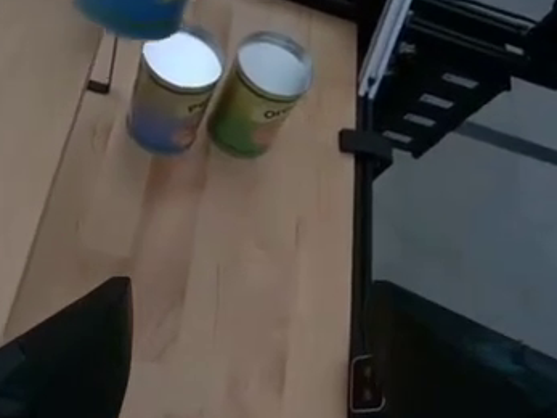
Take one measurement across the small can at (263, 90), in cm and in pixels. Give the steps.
True size ≈ 11.2 cm
Edge pixels: (237, 155), (286, 37)
Size in the image = √((286 − 237)² + (155 − 37)²) = 128 px
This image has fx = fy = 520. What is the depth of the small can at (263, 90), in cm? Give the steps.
Distance from the camera = focal length × true size / size in the image = 520 × 11.2 / 128 = 45.5 cm
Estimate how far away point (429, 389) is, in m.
0.083
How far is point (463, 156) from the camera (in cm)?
163.9
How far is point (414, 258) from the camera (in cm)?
142.5
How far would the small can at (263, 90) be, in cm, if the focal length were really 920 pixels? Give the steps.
Distance from the camera = focal length × true size / size in the image = 920 × 11.2 / 128 = 80.5 cm
